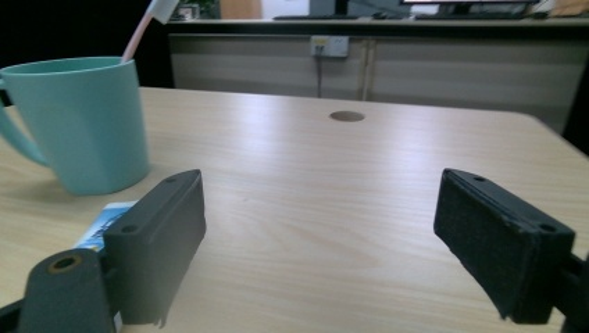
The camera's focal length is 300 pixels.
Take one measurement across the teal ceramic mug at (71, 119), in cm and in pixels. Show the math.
Physical size ≈ 11.7 cm
Endpoints: (65, 60), (79, 193)
Size in pixels = √((79 − 65)² + (193 − 60)²) = 134 px
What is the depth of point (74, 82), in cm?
20.3
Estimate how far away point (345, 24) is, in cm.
107.4
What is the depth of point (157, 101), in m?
0.506
